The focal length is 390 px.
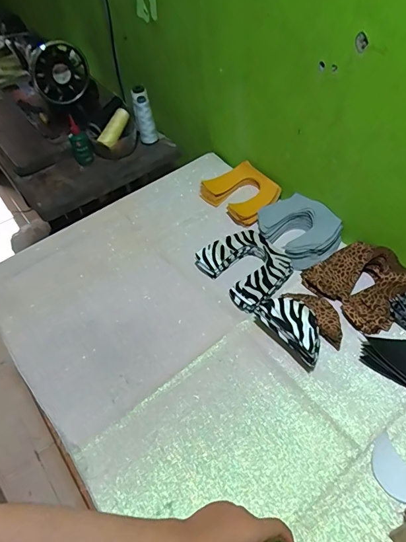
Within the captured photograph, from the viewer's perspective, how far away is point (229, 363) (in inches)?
24.02

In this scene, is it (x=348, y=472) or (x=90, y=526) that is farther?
(x=348, y=472)

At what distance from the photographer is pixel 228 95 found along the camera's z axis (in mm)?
810

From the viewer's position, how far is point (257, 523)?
0.416m

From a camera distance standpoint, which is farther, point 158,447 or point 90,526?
point 158,447

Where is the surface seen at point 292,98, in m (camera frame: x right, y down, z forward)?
(0.154, -0.294, 0.676)

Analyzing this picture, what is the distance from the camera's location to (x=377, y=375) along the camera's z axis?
22.45 inches

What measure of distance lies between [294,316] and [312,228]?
22.9cm

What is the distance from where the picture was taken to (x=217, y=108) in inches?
33.73

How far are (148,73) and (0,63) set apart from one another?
61.3 cm

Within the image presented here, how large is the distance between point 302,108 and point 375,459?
548 millimetres

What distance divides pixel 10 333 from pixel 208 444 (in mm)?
400

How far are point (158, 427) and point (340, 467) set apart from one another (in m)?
0.254

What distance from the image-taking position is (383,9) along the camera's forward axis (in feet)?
1.562

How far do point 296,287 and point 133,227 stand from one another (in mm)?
366

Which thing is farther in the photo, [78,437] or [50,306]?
[50,306]

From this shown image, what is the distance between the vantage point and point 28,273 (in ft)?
2.546

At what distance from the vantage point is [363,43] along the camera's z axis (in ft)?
1.703

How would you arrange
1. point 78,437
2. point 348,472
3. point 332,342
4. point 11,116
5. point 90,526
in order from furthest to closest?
point 11,116 → point 332,342 → point 78,437 → point 348,472 → point 90,526

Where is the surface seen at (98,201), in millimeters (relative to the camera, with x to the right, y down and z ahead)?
(-249, -165, 939)

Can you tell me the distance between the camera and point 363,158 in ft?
2.033

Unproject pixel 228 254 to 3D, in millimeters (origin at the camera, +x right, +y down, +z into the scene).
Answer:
(48, -31, 732)

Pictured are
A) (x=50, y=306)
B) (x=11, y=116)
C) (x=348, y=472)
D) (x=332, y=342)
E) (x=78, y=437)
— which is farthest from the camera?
(x=11, y=116)
